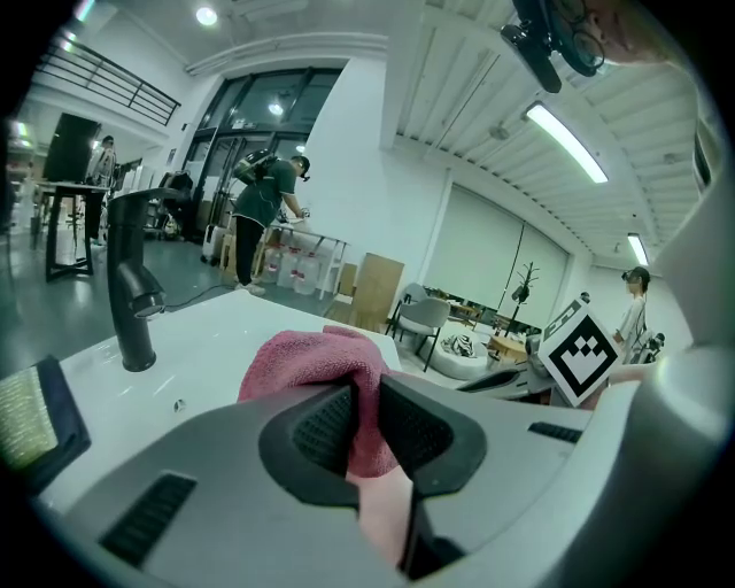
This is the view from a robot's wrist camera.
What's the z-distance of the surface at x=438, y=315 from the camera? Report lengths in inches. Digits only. 60.4
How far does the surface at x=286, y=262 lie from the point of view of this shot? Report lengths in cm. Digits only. 209.7
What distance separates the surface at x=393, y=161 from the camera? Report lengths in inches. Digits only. 95.0
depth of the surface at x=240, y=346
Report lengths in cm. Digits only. 23.2
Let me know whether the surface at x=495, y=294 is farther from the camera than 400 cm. no
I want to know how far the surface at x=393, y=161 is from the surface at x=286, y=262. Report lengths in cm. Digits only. 227.5
